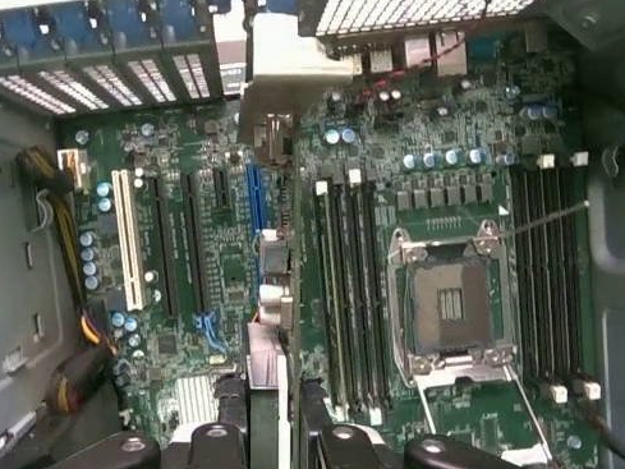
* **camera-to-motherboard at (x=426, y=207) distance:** 0.315m
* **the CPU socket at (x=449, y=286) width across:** 0.078m
